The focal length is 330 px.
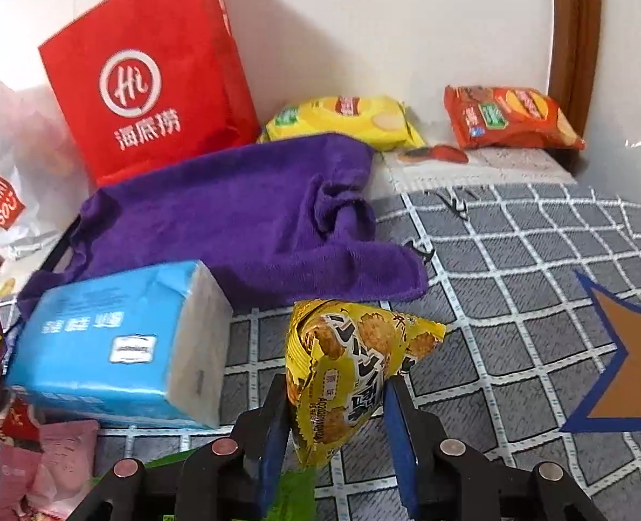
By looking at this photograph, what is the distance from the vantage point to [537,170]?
319 millimetres

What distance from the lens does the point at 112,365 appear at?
0.442 ft

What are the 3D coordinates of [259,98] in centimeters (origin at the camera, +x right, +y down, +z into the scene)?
(-8.7, -23.0, 42.5)

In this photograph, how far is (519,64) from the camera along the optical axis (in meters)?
0.373

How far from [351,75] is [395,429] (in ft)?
1.460

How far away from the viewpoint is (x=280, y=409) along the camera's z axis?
89 millimetres

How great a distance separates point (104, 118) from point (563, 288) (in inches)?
19.61

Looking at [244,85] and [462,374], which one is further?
[244,85]

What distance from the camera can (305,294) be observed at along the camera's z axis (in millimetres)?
210

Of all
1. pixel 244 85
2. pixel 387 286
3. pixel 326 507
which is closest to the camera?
pixel 326 507

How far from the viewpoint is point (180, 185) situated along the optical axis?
36.9 cm

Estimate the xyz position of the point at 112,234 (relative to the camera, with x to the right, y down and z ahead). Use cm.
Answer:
(-24.5, -3.8, 33.8)

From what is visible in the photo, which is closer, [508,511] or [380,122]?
[508,511]

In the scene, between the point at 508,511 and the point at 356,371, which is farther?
the point at 356,371

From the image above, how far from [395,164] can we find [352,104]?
0.110 metres

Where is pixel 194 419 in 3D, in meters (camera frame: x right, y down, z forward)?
(-0.064, 0.077, 0.143)

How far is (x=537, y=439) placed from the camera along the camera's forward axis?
0.122 metres

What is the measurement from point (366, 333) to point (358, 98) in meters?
0.382

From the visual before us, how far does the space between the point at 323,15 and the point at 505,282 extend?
386 mm

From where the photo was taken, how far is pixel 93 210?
342mm

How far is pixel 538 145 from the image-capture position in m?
0.357

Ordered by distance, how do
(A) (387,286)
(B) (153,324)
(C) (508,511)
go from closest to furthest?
(C) (508,511)
(B) (153,324)
(A) (387,286)

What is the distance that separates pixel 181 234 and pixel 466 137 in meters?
0.339
